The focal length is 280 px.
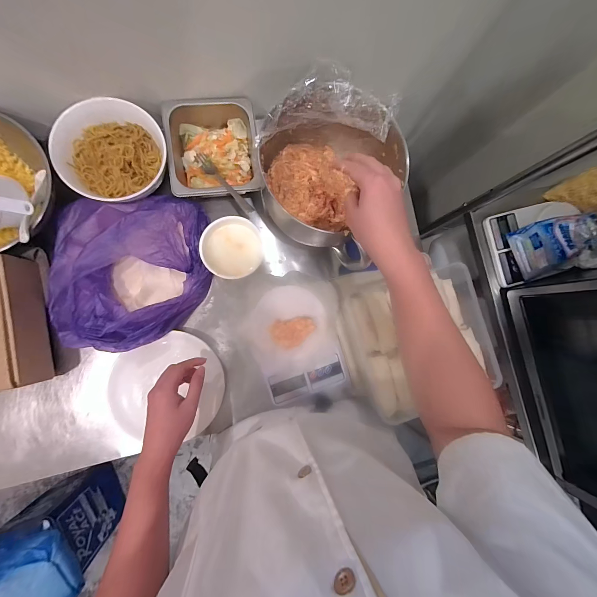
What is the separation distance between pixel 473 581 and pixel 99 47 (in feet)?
2.38

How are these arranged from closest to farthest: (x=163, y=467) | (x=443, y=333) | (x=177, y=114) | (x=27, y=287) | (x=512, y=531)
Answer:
(x=512, y=531), (x=443, y=333), (x=163, y=467), (x=27, y=287), (x=177, y=114)

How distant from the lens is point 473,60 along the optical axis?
540 millimetres

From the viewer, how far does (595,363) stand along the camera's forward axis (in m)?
0.52

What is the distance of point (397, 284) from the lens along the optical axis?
0.31 m

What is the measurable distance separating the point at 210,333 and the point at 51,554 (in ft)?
2.77

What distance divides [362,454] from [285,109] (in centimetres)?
45.9

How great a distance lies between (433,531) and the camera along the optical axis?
20.5 cm

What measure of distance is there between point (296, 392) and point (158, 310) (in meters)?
0.30

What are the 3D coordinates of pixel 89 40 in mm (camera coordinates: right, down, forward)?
(-308, -380, 406)

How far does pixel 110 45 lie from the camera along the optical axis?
1.361 ft

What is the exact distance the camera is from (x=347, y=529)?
8.55 inches

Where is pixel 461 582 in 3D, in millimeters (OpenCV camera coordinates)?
(100, 174, 169)

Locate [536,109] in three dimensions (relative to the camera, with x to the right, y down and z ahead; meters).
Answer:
(0.665, -0.530, 0.771)

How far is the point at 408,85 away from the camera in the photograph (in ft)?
1.87

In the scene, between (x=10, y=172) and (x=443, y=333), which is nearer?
(x=443, y=333)

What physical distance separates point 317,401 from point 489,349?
346mm

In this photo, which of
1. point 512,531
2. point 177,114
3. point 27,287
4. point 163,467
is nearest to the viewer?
point 512,531

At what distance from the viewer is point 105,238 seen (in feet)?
1.51

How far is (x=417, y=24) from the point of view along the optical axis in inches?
19.82

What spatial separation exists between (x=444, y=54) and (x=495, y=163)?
558 millimetres

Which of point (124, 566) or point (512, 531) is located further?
point (124, 566)
